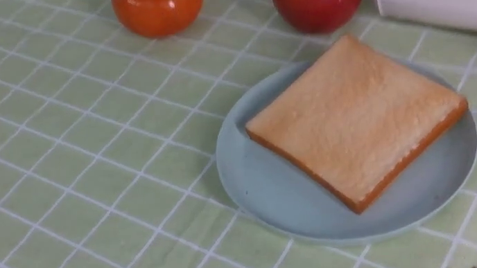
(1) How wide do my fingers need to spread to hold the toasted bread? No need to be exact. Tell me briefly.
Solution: Looks like 0.11m.
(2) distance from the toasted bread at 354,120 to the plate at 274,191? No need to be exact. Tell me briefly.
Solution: Looks like 0.08m.
